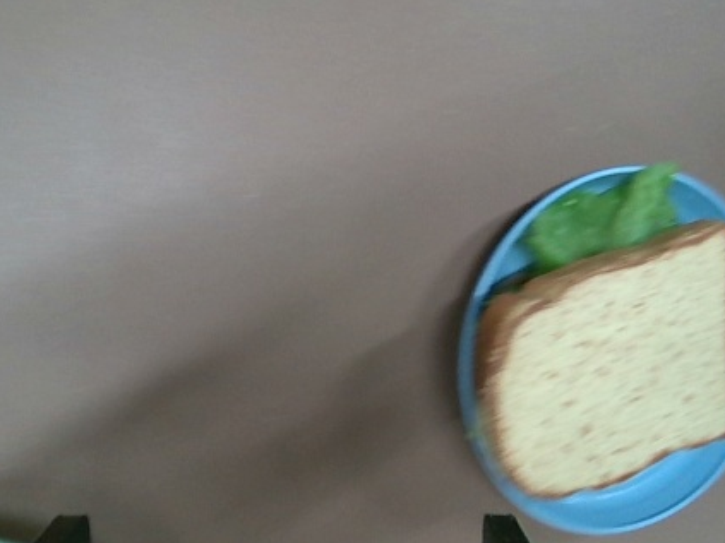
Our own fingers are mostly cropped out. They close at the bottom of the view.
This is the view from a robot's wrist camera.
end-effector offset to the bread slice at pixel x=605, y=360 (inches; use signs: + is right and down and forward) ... [5.5, -0.4, 5.9]
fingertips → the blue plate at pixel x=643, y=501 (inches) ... 11.6
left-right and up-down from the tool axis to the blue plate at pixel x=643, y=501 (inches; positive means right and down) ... [7.4, 3.3]
